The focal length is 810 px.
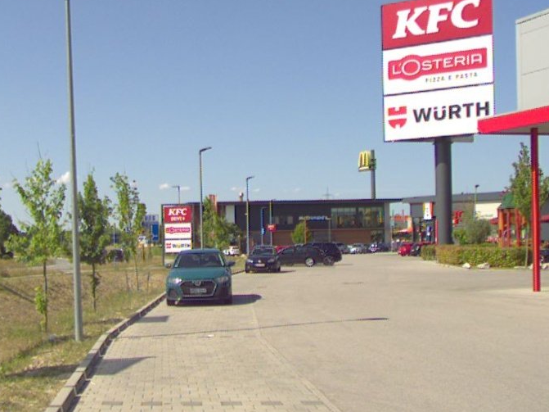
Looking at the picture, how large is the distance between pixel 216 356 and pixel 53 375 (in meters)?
2.48

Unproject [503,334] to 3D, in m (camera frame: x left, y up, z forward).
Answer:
(-3.34, -1.88, 13.07)

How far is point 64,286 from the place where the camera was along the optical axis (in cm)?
3834

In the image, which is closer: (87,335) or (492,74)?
(87,335)

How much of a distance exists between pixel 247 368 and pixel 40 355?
372cm

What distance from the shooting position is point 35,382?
29.2ft

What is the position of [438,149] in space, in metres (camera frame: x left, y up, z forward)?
(-12.23, 4.14, 67.32)

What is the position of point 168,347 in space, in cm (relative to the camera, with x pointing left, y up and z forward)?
(163, -208, 1229)

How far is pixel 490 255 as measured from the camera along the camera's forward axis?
4679 cm

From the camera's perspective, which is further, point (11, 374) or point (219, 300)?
point (219, 300)

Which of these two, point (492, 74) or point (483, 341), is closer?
point (483, 341)

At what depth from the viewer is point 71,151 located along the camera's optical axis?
13.7 meters

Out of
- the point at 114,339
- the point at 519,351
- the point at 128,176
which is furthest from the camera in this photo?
the point at 128,176

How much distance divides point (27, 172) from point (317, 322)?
14.2 meters

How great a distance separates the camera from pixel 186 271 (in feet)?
69.1

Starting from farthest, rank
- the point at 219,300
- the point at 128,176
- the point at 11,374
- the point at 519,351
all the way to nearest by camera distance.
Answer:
the point at 128,176
the point at 219,300
the point at 519,351
the point at 11,374

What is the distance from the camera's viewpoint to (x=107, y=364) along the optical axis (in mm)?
10629

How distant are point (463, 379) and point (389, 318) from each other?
683 cm

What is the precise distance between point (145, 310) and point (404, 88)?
166 feet

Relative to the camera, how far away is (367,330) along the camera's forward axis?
1409 cm

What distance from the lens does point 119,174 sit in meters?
40.5

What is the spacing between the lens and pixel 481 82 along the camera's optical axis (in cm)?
6487

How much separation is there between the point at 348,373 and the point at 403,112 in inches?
2295
